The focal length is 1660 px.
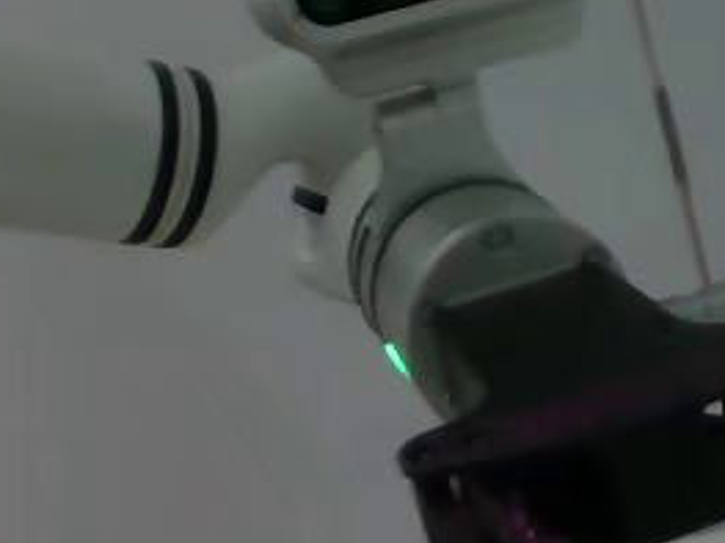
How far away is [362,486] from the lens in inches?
30.25

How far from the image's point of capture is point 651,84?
72.5cm

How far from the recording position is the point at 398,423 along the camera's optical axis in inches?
29.93

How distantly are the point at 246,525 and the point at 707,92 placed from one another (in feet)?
0.929

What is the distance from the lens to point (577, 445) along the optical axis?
1.183ft

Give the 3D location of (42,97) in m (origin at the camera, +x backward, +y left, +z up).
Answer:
(-0.449, 0.083, 0.046)

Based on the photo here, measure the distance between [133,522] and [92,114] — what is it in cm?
35.3

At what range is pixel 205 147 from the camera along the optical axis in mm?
478

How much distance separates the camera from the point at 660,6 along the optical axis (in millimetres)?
716

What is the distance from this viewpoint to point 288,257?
0.743 meters

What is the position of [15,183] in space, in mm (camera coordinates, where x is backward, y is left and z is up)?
(-448, 89, 23)

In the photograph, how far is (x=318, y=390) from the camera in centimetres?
75.8

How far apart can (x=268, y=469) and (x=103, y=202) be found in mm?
322

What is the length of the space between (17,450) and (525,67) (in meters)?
0.279

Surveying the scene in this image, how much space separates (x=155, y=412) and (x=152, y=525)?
0.172 ft

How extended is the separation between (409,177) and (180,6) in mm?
302

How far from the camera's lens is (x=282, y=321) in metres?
0.751

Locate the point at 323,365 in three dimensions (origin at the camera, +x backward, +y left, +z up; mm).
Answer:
(-755, 17, -41)
